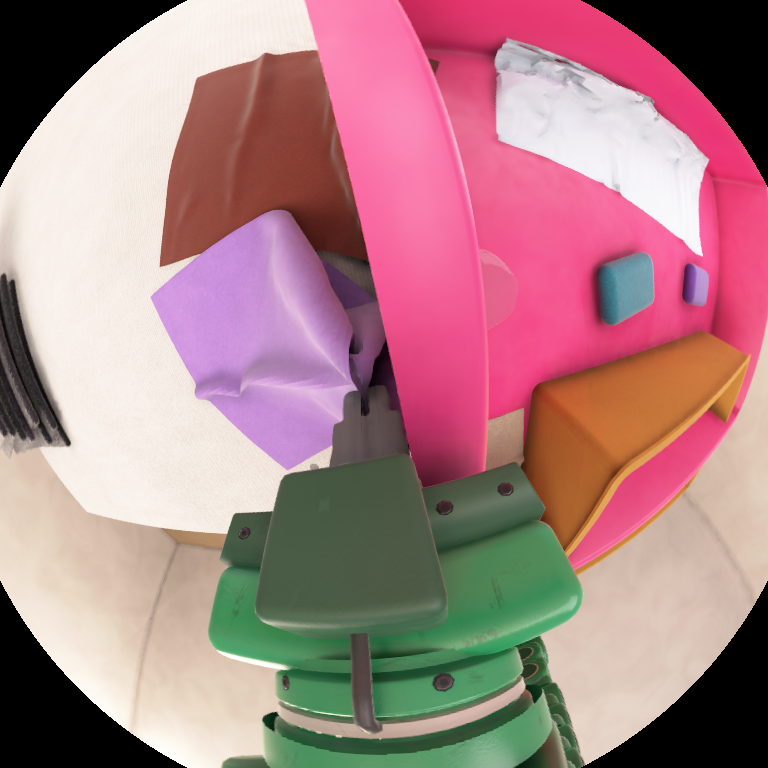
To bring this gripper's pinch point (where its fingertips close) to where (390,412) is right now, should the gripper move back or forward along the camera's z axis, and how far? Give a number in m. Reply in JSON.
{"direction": "back", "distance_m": 0.035}

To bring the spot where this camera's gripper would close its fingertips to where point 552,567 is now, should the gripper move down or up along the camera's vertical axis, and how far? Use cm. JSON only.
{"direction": "down", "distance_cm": 2.6}

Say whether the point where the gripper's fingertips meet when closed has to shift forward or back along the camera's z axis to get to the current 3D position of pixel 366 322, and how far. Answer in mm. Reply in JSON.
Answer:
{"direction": "forward", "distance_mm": 21}

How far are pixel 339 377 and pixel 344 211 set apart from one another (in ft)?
0.590

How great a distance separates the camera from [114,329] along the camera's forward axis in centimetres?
23.8

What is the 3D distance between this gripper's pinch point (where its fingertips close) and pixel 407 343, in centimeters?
9.5

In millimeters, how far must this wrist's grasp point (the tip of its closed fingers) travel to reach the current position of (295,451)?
251

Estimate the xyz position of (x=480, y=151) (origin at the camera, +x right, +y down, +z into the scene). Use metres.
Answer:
(0.101, -0.244, 0.182)

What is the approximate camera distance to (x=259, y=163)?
0.603 ft

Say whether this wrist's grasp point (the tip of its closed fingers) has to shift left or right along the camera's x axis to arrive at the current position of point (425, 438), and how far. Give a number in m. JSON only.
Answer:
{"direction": "right", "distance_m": 0.022}

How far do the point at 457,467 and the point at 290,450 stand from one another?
322mm

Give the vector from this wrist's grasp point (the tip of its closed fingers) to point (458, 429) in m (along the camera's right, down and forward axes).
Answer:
(0.033, 0.001, -0.076)

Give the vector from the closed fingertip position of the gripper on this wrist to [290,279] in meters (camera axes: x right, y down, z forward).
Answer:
(-0.060, -0.091, 0.015)

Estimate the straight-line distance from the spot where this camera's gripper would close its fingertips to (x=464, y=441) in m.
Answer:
0.082

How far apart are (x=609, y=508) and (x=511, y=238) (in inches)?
17.66

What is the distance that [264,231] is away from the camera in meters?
0.217

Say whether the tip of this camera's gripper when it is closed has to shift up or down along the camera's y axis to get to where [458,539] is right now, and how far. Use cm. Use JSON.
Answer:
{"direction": "down", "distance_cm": 2.3}

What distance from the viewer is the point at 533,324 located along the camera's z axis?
0.917ft

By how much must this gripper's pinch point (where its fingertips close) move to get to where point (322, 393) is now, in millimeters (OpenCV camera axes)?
(-49, -5, 81)

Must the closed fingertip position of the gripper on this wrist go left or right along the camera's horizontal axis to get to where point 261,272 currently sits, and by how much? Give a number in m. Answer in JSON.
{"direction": "left", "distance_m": 0.121}
